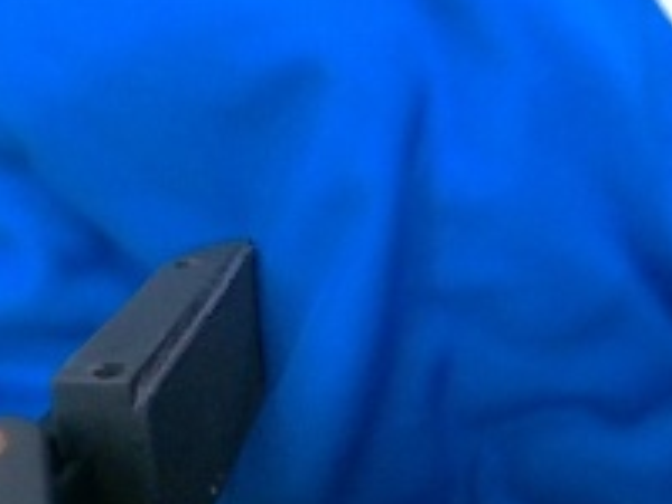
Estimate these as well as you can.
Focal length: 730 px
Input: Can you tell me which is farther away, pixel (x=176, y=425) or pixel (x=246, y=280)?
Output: pixel (x=246, y=280)
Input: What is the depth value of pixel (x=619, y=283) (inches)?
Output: 3.5
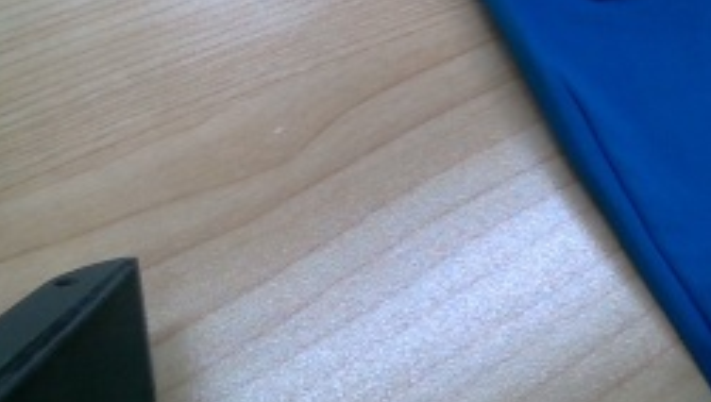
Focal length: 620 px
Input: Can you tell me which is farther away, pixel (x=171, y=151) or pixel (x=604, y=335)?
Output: pixel (x=171, y=151)
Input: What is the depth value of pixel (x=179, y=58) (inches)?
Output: 5.3
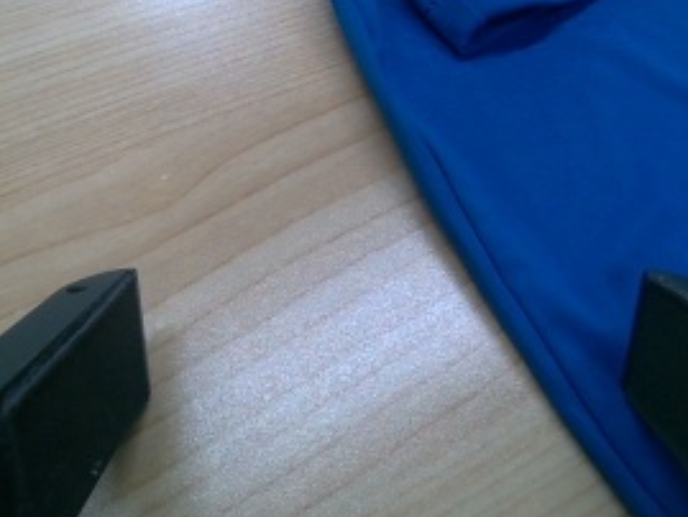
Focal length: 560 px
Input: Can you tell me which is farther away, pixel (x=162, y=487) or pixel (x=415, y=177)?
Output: pixel (x=415, y=177)
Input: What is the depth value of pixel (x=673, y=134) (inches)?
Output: 5.0
